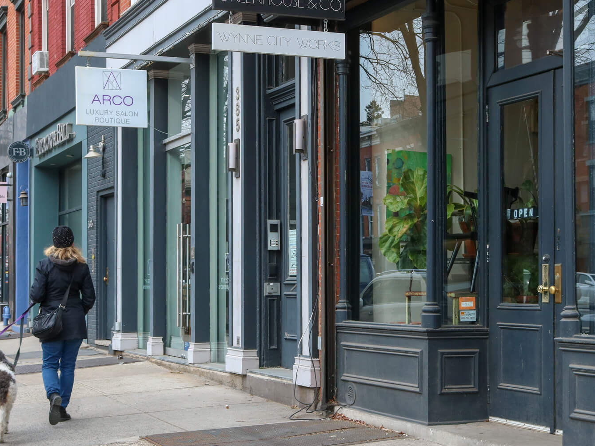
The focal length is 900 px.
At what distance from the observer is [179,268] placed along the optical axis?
40.3 feet

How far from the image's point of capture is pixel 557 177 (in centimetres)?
674

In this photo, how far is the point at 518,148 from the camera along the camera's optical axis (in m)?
7.17

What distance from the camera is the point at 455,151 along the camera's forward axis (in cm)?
761

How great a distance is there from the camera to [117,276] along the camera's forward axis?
44.7 feet

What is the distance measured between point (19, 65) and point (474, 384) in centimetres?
1636

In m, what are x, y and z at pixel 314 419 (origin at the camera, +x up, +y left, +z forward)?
(-1.74, -0.15, 8.05)

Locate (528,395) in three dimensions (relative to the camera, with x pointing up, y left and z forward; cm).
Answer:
(-132, -177, 695)

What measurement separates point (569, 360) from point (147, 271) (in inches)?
328

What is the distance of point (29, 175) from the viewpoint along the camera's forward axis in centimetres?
1943

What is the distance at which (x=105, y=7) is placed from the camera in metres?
14.9

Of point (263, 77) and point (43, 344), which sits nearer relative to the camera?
point (43, 344)

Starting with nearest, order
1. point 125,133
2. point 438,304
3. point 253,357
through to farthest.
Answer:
point 438,304
point 253,357
point 125,133

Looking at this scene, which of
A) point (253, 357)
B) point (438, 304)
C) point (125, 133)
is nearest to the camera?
point (438, 304)

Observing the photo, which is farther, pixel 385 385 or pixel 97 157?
pixel 97 157

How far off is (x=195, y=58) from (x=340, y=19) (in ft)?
13.5

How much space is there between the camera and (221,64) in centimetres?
1126

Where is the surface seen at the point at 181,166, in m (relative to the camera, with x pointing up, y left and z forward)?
(0.79, 1.62, 12.58)

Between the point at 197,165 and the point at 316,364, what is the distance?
3.85 meters

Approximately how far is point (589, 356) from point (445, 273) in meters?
1.86

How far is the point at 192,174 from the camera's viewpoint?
11364 millimetres

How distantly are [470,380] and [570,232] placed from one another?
1675mm

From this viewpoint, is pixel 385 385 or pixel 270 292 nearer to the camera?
pixel 385 385
